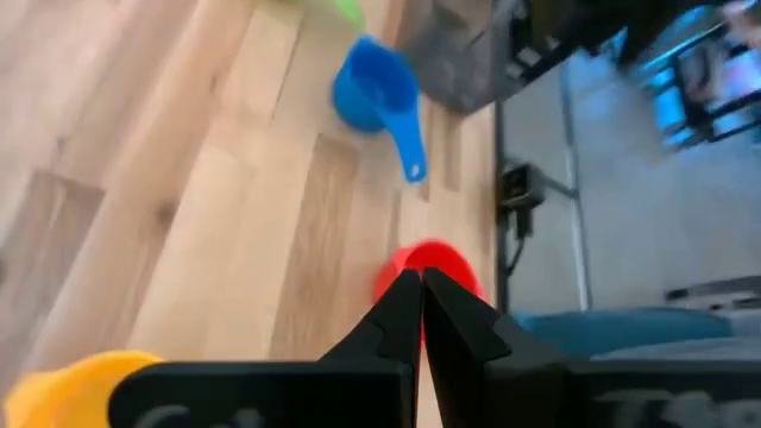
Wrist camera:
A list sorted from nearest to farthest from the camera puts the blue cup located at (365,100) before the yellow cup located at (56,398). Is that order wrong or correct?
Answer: Wrong
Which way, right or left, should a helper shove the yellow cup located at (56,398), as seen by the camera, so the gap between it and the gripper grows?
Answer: Left
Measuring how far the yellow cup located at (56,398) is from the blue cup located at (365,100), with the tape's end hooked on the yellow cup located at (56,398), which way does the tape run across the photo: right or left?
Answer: Right
